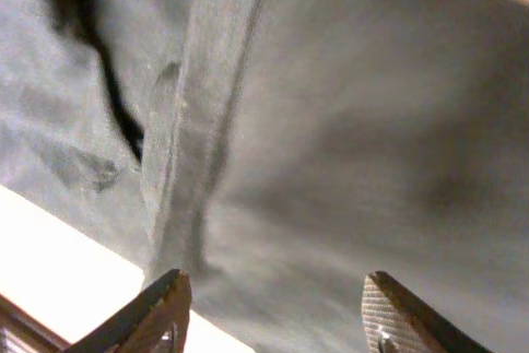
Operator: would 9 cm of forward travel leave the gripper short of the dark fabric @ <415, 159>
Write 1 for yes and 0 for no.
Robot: 0
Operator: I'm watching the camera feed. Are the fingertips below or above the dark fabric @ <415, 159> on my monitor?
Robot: below
